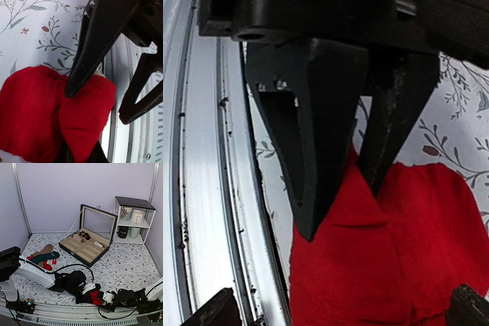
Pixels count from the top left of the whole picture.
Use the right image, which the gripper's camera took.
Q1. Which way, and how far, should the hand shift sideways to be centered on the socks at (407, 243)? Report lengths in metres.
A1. 0.030 m right

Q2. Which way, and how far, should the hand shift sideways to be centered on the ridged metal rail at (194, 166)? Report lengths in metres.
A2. 0.083 m left

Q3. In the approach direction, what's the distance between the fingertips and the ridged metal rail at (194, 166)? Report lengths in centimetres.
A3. 7.1 cm

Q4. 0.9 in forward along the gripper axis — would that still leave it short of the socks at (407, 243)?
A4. Yes

